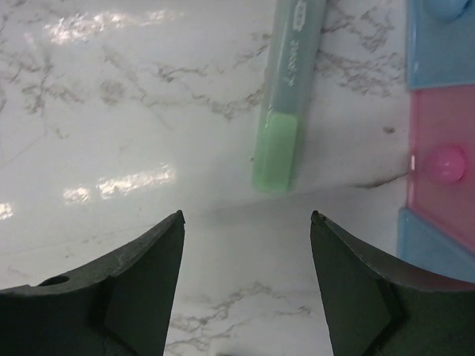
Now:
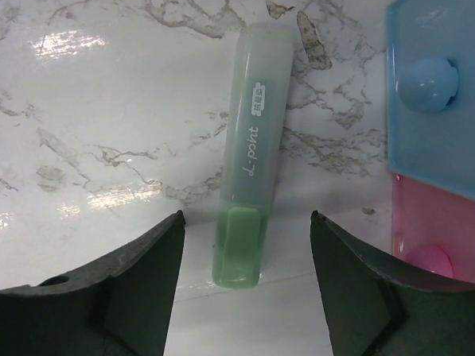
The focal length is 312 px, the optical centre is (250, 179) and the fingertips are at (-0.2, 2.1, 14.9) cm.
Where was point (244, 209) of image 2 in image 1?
[283, 116]
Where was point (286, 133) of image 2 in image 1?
[319, 54]
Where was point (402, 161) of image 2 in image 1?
[420, 77]
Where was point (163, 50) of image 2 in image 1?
out of view
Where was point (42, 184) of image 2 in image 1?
[104, 98]
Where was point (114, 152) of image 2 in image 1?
[169, 69]
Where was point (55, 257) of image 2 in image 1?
[113, 167]
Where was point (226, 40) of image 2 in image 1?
out of view
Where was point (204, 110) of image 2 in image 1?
[248, 31]
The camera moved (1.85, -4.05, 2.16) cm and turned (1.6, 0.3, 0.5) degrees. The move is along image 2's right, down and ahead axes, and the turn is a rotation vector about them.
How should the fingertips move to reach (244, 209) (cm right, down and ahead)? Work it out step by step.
In image 1: (283, 116)
Lens distortion: small
With the camera's turn undone = (283, 116) rotated by (-1.6, -0.3, -0.5) degrees = (281, 125)
Shift in y = 125 - 209 = -84 px
Pixels from centre = 125 - 179 = -54 px
Depth = (focal length · move down - pixels from centre · move ahead) / shift = (312 · (-4.05) - (-54) · 2.16) / (-84) = (-1263.6 - (-116.64)) / (-84) = -1146.96 / (-84) = 13.7 cm
Right of the camera = (x - centre x) · depth / focal length = (244 - 250) · 13.7 / 312 = -0.3 cm
Down from the camera = (y - centre y) · depth / focal length = (209 - 179) · 13.7 / 312 = 1.3 cm
From the fingertips = (right, down, depth) - fingertips = (-0.3, 1.3, 13.7) - (-0.2, 2.1, 14.9) = (-0.1, -0.8, -1.2) cm
Would closing now pinch that exact spot? maybe
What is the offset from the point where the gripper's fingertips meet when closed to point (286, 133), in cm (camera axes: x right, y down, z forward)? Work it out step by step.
In image 1: (319, 54)
Lens distortion: small
With the camera's turn undone = (319, 54) rotated by (-1.6, -0.3, -0.5) degrees = (316, 64)
Shift in y = 64 - 133 = -69 px
Pixels from centre = 64 - 179 = -115 px
Depth = (focal length · move down - pixels from centre · move ahead) / shift = (312 · (-4.05) - (-115) · 2.16) / (-69) = (-1263.6 - (-248.4)) / (-69) = -1015.2 / (-69) = 14.7 cm
Right of the camera = (x - centre x) · depth / focal length = (286 - 250) · 14.7 / 312 = 1.7 cm
Down from the camera = (y - centre y) · depth / focal length = (133 - 179) · 14.7 / 312 = -2.2 cm
From the fingertips = (right, down, depth) - fingertips = (1.7, -2.2, 14.7) - (-0.2, 2.1, 14.9) = (1.9, -4.3, -0.2) cm
Would closing now pinch that exact spot? no
